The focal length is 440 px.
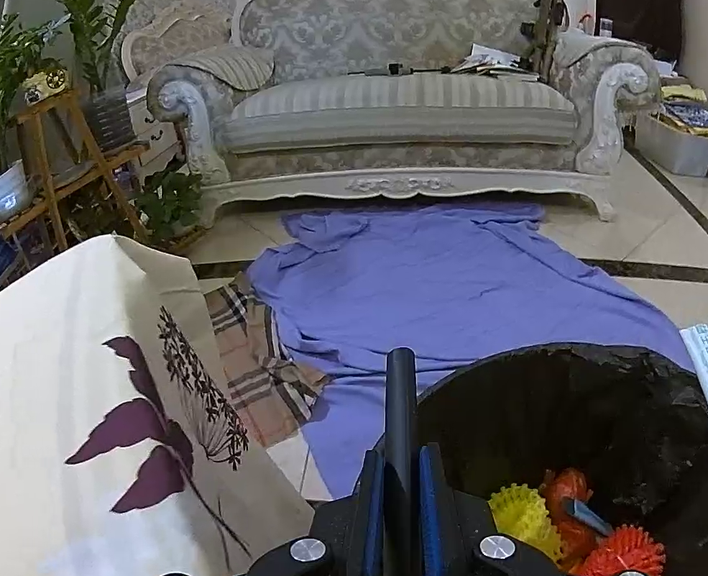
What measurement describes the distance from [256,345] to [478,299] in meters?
0.60

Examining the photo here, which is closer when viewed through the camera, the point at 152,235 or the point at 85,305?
the point at 85,305

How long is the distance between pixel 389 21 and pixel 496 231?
112.4 centimetres

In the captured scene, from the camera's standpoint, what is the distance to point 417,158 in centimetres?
149.8

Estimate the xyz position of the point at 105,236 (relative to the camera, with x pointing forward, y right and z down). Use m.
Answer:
(0.354, -0.226, -0.053)

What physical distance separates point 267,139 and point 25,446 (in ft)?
4.82

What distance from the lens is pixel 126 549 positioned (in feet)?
0.42

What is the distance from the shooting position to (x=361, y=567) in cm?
6.9

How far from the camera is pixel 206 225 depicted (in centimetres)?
165.7

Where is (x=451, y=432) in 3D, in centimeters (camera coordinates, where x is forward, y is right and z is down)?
(26.3, 6.1, 9.1)

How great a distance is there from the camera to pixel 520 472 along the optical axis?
29.9 cm

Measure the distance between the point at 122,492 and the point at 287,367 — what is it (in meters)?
0.91

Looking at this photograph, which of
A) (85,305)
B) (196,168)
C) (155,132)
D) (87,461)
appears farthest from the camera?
(155,132)

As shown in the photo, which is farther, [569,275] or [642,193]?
[642,193]

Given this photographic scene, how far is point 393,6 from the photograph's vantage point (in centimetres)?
172.3

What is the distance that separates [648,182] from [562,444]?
82.70 inches

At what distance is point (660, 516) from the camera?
0.24 meters

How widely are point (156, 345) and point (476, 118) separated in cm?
135.0

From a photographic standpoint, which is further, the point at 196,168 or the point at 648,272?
the point at 196,168

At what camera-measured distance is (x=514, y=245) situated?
1.37 m

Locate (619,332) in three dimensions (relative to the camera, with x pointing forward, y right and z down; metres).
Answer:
(1.006, 0.696, 0.098)

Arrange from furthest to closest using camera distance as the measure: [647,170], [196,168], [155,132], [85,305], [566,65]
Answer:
[155,132], [647,170], [196,168], [566,65], [85,305]

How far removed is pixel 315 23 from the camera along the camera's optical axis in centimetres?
180.2
